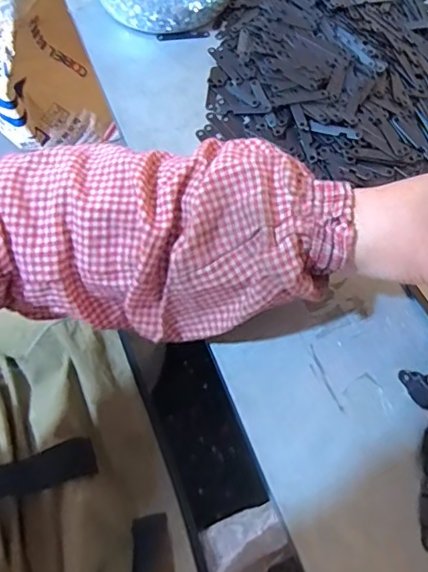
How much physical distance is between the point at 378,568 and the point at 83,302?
22.2 cm

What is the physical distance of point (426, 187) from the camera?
0.28 meters

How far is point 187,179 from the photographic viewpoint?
303 mm

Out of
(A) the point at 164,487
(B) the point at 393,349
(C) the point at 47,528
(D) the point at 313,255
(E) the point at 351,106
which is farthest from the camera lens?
(A) the point at 164,487

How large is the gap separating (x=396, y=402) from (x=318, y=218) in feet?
0.46

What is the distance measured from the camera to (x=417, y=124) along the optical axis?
1.309ft

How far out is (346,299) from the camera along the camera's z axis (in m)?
0.37

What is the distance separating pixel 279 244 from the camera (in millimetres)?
282

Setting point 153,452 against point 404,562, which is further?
point 153,452

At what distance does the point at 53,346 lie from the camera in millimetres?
578

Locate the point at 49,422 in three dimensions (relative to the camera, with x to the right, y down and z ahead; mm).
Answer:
(-150, 113, 552)

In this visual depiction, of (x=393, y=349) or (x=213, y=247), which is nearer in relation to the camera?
(x=213, y=247)

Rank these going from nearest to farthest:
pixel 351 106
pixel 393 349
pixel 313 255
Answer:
pixel 313 255 < pixel 393 349 < pixel 351 106

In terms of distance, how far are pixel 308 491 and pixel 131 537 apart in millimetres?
284

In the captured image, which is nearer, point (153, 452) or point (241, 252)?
point (241, 252)

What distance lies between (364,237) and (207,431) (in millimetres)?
611

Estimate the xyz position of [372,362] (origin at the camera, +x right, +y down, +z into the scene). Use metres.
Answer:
(0.108, 0.045, 0.360)

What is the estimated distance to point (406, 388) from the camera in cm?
35.1

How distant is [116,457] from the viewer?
1.891 feet

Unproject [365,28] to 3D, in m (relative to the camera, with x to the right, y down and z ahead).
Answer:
(0.147, -0.247, 0.432)

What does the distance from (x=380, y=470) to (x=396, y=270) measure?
12.6 centimetres

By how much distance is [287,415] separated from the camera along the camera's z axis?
34.9cm

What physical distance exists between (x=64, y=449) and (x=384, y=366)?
317 mm
